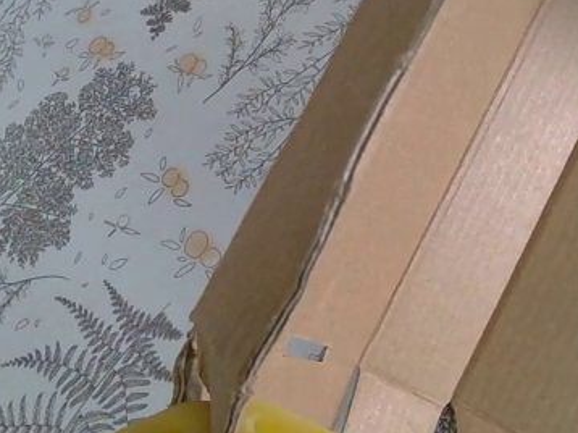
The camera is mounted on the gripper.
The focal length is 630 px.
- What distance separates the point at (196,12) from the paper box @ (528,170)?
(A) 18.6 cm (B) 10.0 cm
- (A) 18.6 cm
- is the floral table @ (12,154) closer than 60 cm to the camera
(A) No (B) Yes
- (B) Yes
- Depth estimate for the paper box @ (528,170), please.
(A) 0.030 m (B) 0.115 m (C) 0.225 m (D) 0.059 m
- (C) 0.225 m
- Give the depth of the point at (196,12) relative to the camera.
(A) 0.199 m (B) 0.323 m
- (B) 0.323 m
